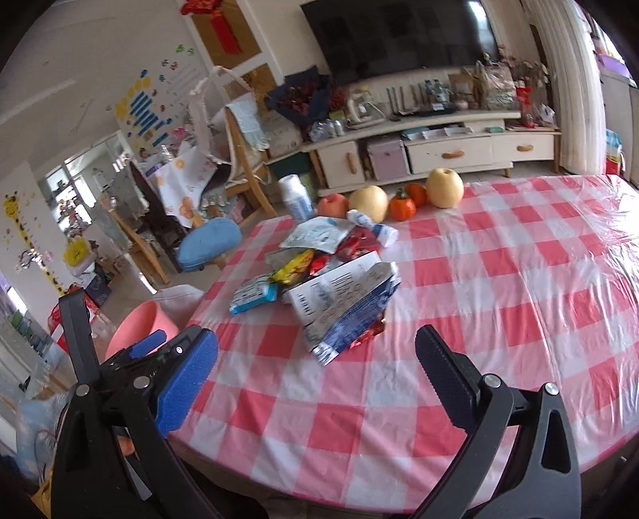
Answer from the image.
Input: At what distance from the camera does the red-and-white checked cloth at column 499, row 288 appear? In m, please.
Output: approximately 0.263 m
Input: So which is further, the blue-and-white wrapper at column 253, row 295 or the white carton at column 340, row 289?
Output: the blue-and-white wrapper
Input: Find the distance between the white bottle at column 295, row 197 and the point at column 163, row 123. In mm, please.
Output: approximately 2334 mm
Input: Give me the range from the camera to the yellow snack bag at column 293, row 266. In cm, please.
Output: approximately 37.4 cm
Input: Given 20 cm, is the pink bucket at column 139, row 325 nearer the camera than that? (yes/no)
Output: no
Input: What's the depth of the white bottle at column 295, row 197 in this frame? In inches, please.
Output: approximately 19.1 in
